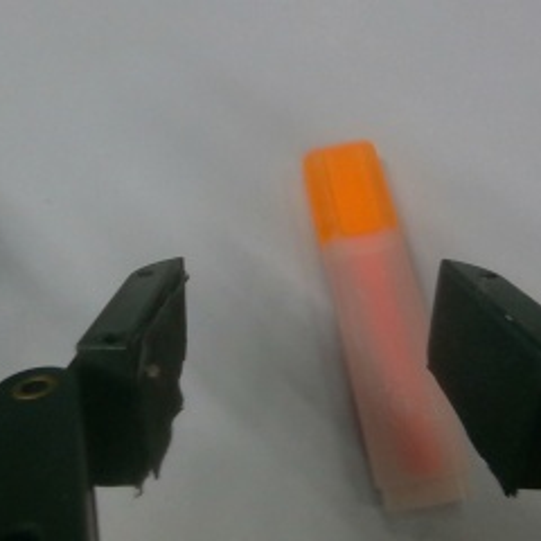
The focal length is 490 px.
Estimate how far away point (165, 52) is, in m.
0.20
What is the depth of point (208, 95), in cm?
19.6
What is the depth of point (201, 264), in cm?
17.3
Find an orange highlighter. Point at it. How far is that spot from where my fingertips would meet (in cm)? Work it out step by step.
Where the fingertips would meet: pixel (299, 298), depth ≈ 11.2 cm
Orange highlighter: pixel (375, 339), depth ≈ 14.5 cm
Forward = object depth − fingertip depth = 14.5 − 11.2 = 3.3 cm
Right of the fingertips ≈ 2.5 cm
Down from the fingertips ≈ 1.4 cm
Total distance = √(forward² + right² + down²) = √(3.3² + 2.5² + 1.4²) = 4.4 cm
